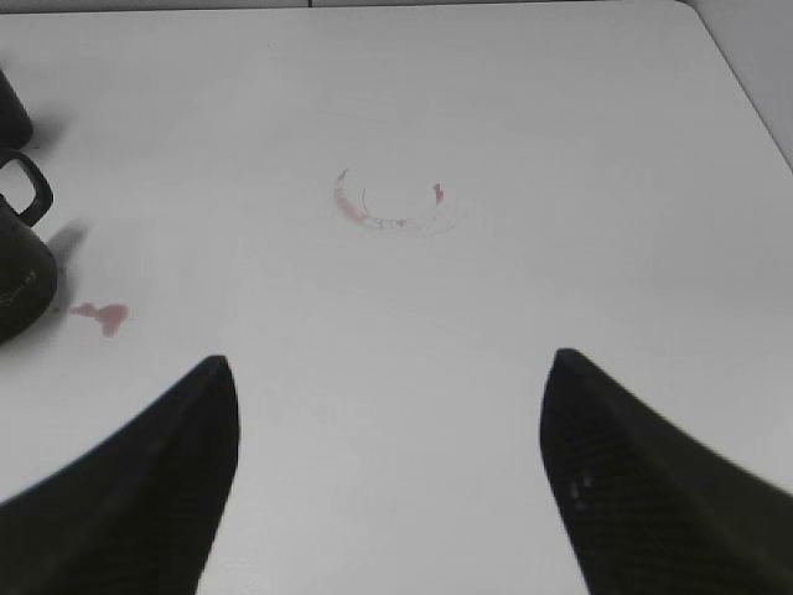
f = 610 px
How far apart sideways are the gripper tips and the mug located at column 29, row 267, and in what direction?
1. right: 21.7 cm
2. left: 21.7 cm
2. left: 21.7 cm
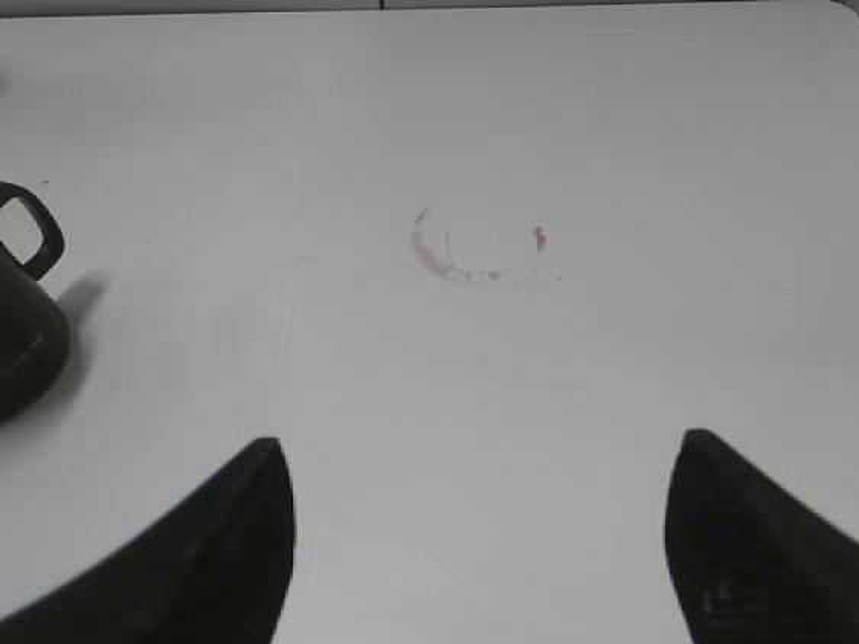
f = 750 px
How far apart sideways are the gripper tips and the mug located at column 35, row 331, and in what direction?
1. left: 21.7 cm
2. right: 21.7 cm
1. left: 21.7 cm
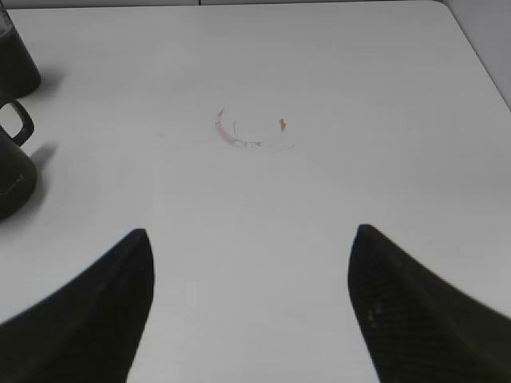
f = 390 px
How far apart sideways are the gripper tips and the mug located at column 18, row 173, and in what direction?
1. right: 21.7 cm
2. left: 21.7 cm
2. left: 21.7 cm
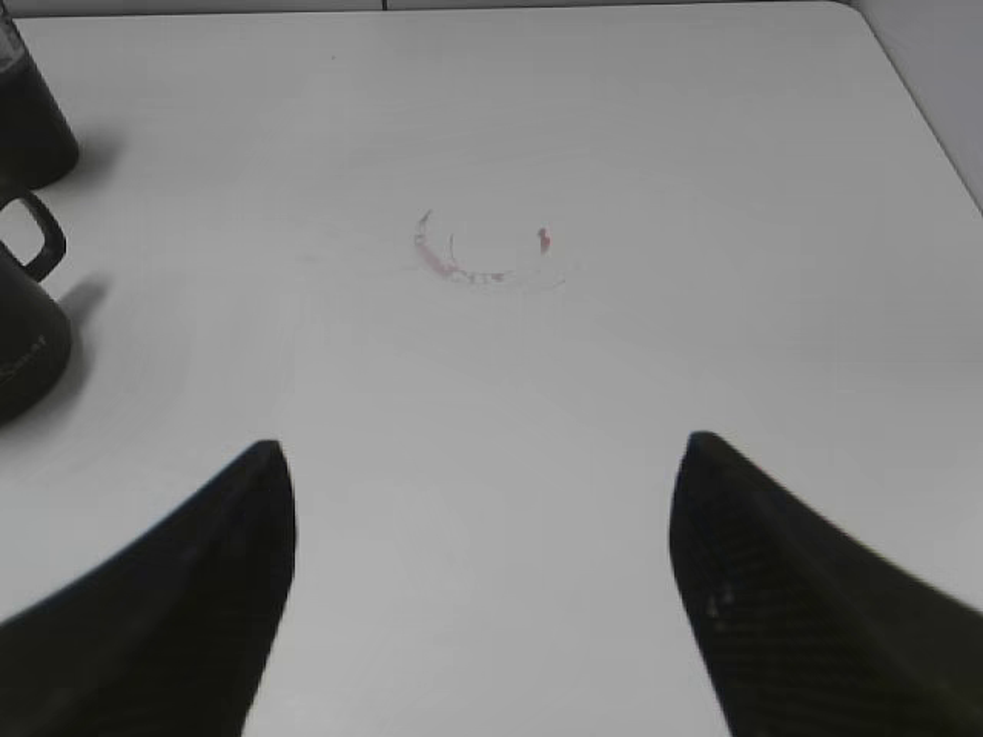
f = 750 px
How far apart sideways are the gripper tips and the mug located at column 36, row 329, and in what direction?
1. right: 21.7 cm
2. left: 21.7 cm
2. left: 21.7 cm
